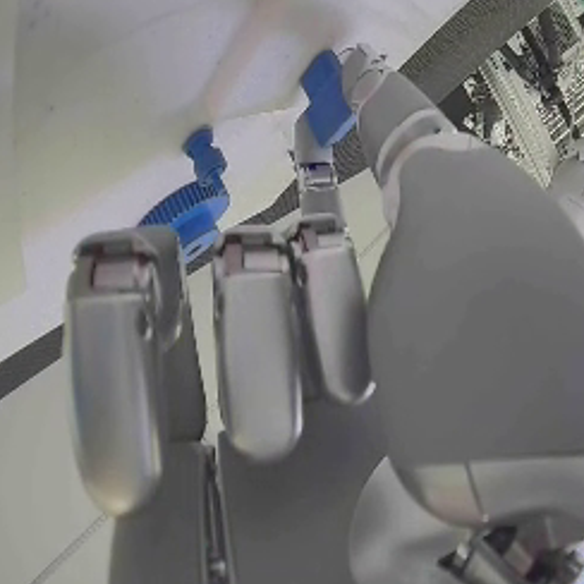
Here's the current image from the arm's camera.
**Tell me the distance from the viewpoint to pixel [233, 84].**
11.2 centimetres

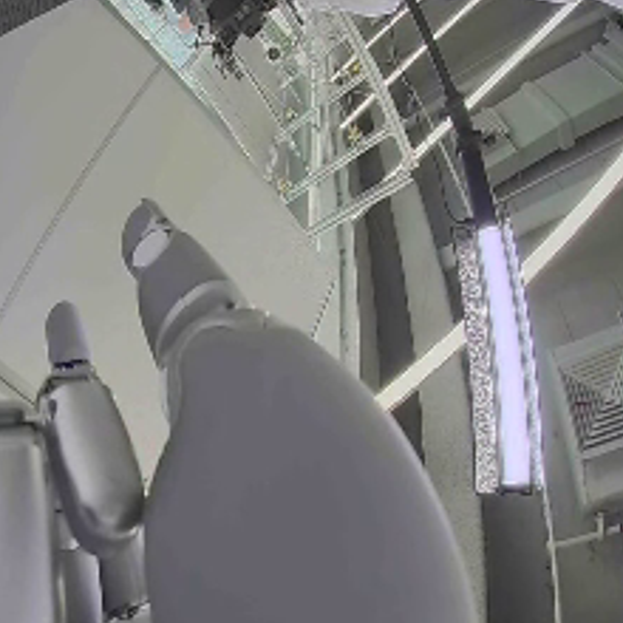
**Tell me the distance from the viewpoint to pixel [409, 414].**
261.8 centimetres

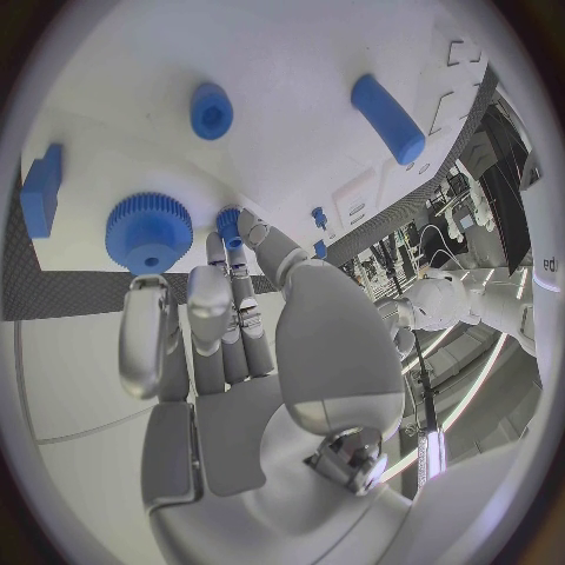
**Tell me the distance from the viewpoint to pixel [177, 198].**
8.0 centimetres

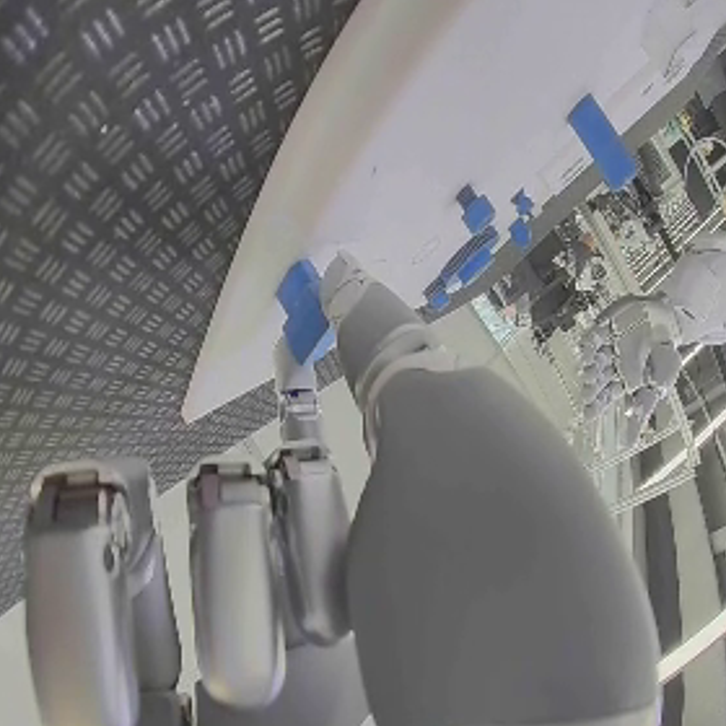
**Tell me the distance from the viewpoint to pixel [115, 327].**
9.1 centimetres

